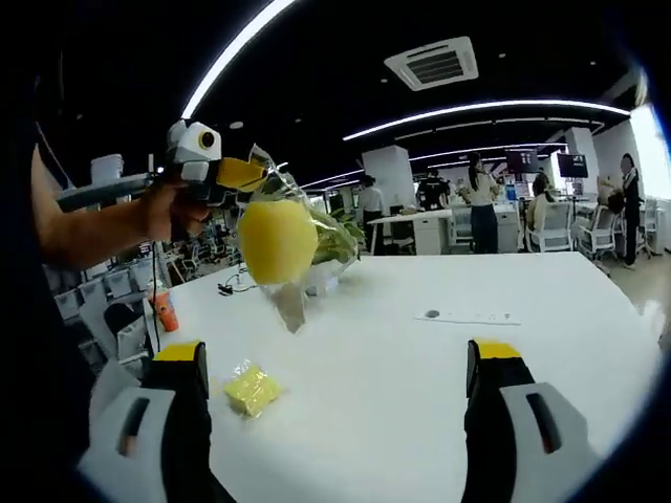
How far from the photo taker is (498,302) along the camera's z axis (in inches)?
19.61

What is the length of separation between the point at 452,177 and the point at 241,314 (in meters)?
6.254

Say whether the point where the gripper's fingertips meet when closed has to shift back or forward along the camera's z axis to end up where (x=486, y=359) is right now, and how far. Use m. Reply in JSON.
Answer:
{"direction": "back", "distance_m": 0.056}

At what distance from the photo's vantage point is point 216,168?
0.187 metres

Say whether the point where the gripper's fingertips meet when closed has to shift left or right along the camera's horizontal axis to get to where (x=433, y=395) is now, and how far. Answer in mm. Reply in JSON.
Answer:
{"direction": "right", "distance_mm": 149}

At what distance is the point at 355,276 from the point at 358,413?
0.751 metres

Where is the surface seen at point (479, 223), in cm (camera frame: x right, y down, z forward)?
(171.8, -29.3, 225.4)

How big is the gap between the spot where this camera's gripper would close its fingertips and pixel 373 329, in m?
0.453

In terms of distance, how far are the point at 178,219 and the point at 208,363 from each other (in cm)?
42.0

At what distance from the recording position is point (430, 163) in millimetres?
5584

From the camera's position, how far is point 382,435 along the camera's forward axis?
0.750ft

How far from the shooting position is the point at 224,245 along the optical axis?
5.610 m

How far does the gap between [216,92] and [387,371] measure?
10.187 feet

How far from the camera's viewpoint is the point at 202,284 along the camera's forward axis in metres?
1.325

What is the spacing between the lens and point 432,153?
5229mm

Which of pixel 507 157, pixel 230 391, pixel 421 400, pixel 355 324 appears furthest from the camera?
pixel 507 157

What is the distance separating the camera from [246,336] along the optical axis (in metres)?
0.590

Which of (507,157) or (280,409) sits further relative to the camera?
(507,157)

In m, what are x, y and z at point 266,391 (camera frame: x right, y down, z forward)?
(-0.128, 0.262, 0.327)

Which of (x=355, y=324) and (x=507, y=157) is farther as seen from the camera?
(x=507, y=157)

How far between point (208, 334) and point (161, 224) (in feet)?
1.752

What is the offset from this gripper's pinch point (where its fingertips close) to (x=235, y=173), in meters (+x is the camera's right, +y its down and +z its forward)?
(-0.108, -0.126, 0.058)

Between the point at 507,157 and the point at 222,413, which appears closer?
the point at 222,413

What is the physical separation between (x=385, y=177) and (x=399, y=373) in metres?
5.491

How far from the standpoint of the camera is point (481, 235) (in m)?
2.267

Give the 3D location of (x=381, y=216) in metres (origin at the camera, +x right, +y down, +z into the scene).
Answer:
(0.809, -0.582, 3.975)

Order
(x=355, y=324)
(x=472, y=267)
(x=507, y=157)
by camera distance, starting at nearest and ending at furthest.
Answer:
(x=355, y=324)
(x=472, y=267)
(x=507, y=157)
